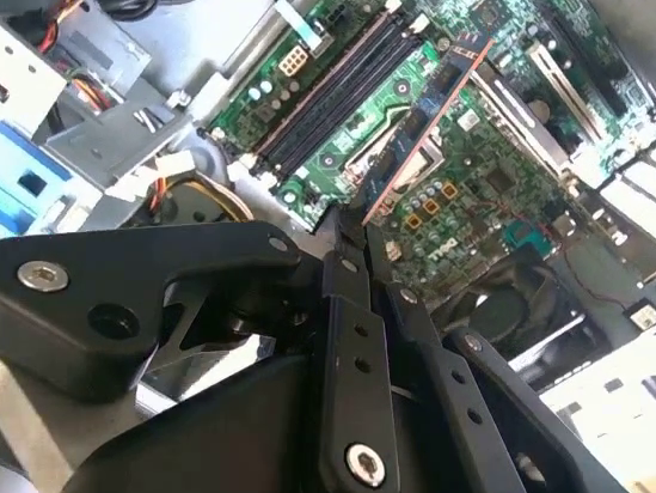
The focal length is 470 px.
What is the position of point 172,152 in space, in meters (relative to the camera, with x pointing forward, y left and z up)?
(0.353, 0.115, 0.069)

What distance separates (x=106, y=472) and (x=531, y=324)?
0.893ft

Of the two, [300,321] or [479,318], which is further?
[479,318]

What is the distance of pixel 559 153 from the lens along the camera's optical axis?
287 millimetres

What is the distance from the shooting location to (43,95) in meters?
0.20

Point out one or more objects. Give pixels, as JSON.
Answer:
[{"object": "stick", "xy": [430, 125]}]

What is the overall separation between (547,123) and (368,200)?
0.24 m

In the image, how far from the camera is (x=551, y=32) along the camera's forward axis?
316 mm

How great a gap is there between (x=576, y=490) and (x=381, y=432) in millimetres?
39

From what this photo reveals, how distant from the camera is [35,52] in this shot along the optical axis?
0.20m

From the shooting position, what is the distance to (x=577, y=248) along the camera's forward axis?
0.34 metres

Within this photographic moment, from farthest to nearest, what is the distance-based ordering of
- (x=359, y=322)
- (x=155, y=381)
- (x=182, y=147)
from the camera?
(x=182, y=147) → (x=155, y=381) → (x=359, y=322)

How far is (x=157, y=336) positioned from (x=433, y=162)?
31.4cm

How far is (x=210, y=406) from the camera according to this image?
0.224 ft

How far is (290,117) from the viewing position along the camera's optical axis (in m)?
0.34

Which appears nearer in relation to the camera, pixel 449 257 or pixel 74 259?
pixel 74 259

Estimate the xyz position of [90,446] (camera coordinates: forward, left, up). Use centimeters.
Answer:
(6.1, 3.1, -2.6)

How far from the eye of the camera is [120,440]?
5.8cm
